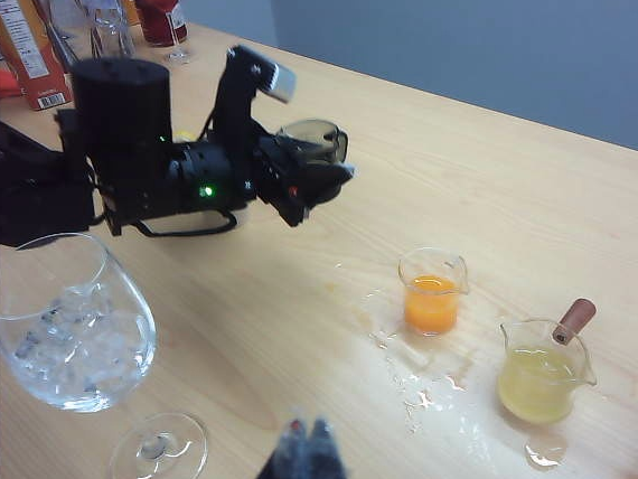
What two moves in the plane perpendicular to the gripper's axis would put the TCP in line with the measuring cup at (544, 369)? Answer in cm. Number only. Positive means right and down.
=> 16, 23
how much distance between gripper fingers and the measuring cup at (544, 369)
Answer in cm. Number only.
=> 37
